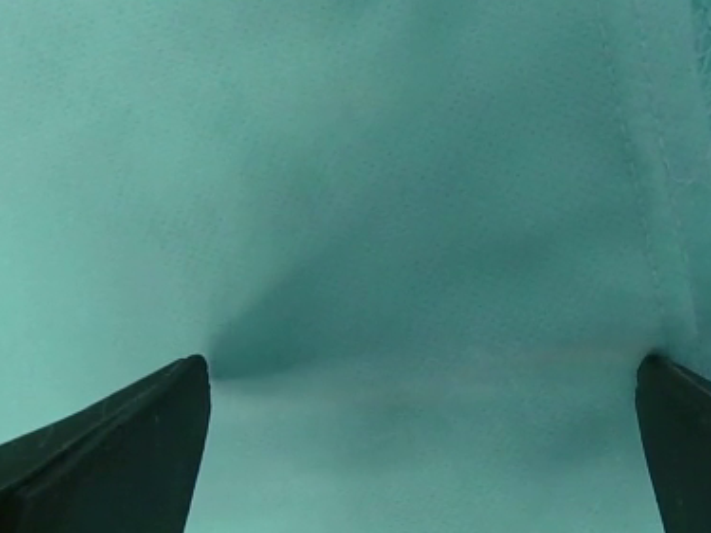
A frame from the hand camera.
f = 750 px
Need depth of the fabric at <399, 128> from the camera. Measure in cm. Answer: 13.7 cm
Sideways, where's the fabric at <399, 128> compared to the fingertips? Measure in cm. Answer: left: 0.4 cm
